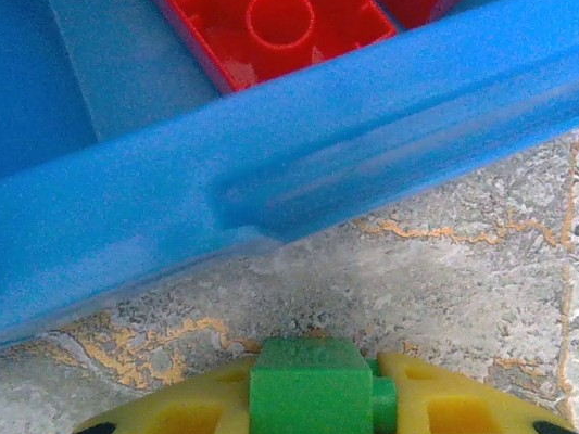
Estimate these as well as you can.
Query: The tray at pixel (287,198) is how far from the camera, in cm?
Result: Depth: 5.5 centimeters.
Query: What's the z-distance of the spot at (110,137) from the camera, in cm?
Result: 10.2 centimeters.
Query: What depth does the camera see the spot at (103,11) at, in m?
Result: It's about 0.105 meters away.
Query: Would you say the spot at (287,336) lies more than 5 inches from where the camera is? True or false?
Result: false
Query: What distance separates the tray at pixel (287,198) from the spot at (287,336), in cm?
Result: approx 5.2 centimeters
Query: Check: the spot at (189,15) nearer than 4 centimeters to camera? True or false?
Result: false
